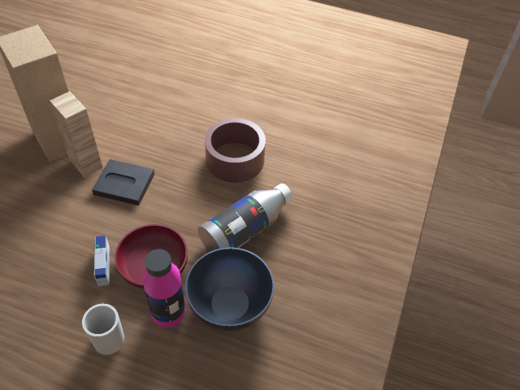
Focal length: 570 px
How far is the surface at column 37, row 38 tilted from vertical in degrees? 90
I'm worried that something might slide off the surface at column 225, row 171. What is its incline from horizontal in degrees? 90
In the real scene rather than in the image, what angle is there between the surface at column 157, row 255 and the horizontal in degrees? 0
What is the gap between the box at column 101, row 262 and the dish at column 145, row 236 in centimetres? 1.2
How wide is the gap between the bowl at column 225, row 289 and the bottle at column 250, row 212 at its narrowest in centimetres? 0.6
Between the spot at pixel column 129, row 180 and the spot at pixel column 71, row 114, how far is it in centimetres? 13.9
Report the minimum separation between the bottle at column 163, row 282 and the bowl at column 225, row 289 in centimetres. 0.4
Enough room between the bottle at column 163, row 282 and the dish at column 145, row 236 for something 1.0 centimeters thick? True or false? False
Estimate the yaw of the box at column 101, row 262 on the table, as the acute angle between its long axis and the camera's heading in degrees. 12
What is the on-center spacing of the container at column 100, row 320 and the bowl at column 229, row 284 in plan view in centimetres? 16.3
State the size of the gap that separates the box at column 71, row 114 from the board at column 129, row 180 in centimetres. 0.9
